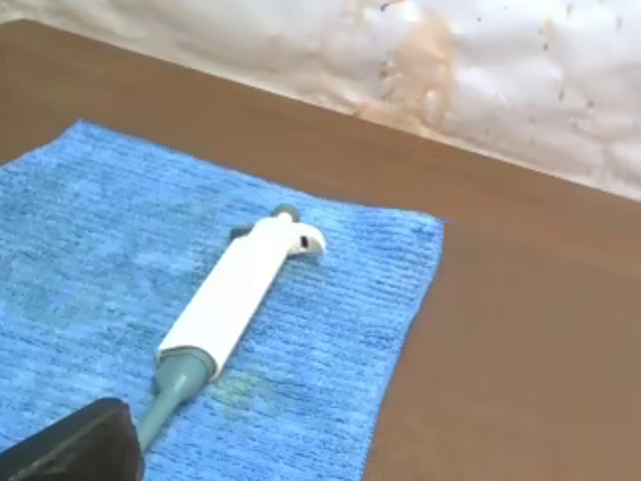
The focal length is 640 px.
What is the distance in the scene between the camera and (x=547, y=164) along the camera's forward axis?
0.592 metres

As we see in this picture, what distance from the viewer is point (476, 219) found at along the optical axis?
503 millimetres

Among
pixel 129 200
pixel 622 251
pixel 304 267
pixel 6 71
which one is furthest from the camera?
pixel 6 71

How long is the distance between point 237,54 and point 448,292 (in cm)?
36.3

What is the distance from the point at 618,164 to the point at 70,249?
462mm

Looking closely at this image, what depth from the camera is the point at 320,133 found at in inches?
23.36

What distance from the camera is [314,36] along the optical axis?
2.019ft

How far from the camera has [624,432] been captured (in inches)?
13.15

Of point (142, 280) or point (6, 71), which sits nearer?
point (142, 280)

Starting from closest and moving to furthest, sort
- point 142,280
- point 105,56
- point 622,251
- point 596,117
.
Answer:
1. point 142,280
2. point 622,251
3. point 596,117
4. point 105,56

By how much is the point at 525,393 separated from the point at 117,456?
292mm

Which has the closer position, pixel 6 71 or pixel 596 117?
pixel 596 117

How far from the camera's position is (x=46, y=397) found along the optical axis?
31.2 cm

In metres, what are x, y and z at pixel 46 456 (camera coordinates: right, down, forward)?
(-0.033, 0.027, 0.088)

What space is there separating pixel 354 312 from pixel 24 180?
23.8 cm

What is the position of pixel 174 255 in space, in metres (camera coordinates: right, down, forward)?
(-0.085, 0.008, 0.407)

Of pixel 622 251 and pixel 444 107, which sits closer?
pixel 622 251

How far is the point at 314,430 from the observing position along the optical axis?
1.023 feet

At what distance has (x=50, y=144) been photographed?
496 mm

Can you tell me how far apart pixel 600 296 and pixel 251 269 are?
247 mm

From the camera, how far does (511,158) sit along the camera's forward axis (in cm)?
60.2

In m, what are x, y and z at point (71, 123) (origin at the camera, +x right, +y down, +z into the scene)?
(-0.193, -0.094, 0.540)

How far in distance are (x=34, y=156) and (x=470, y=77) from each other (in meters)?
0.363
